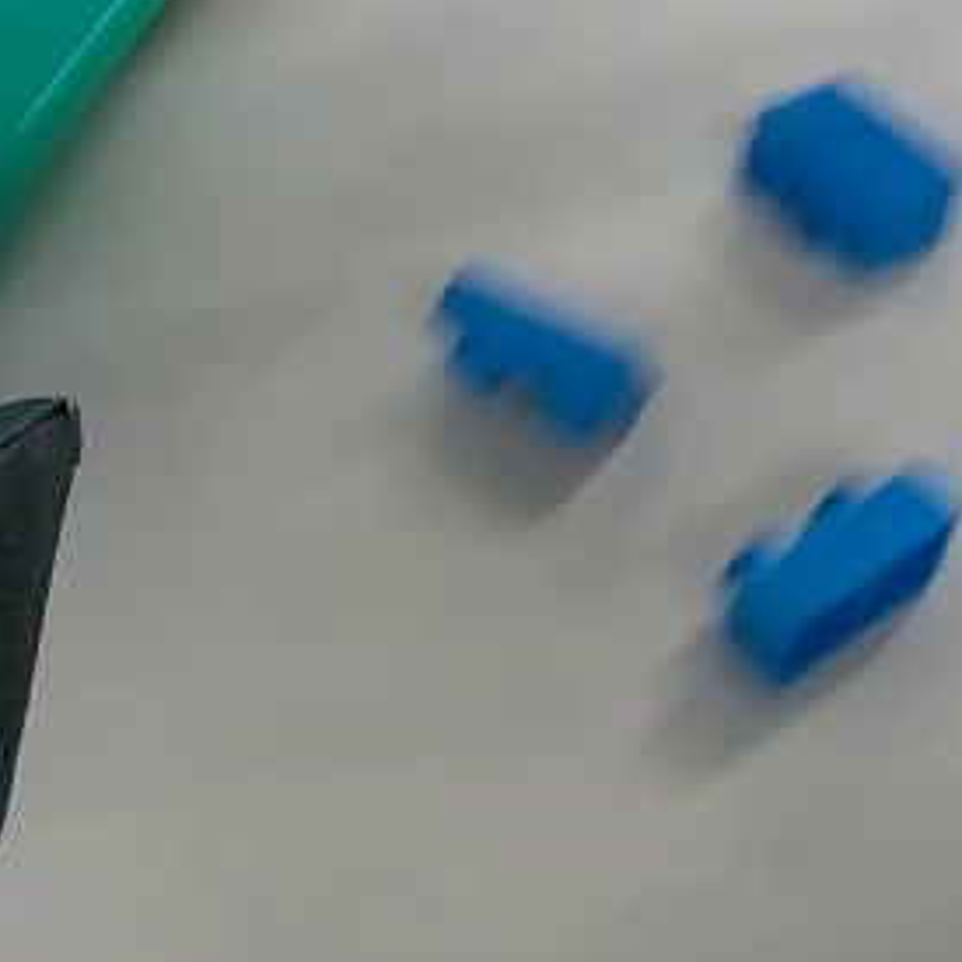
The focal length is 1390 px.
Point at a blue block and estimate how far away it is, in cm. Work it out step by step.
Pixel: (869, 554)
Edge pixels: (732, 640), (947, 497)
Size in pixels = √((947 - 732)² + (640 - 497)²) = 258 px
Real size ≈ 3.3 cm
Distance = focal length × real size / size in pixels = 1390 × 3.3 / 258 = 17.8 cm
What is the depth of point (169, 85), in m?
0.27
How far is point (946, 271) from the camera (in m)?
0.23
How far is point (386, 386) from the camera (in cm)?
21.4
